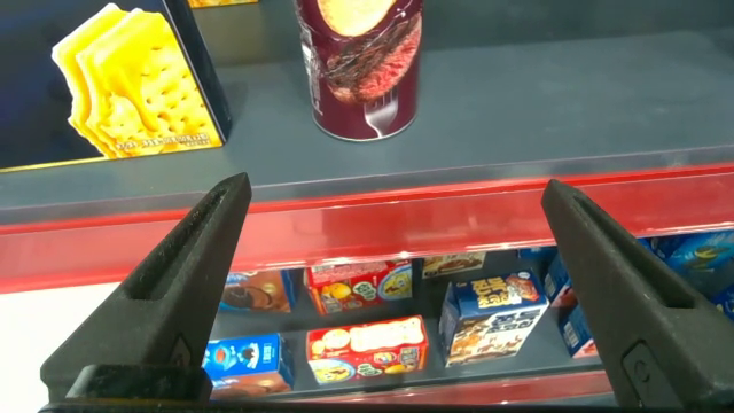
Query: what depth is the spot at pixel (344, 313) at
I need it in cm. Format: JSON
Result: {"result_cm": 57.1}
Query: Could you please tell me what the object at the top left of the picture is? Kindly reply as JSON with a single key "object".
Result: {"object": "a dark box with yellow crackers pictured on it"}
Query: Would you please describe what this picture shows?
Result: A robot gripper's two dark fingers reach toward store-style shelves with red edges, holding packaged foods such as boxes and a can.
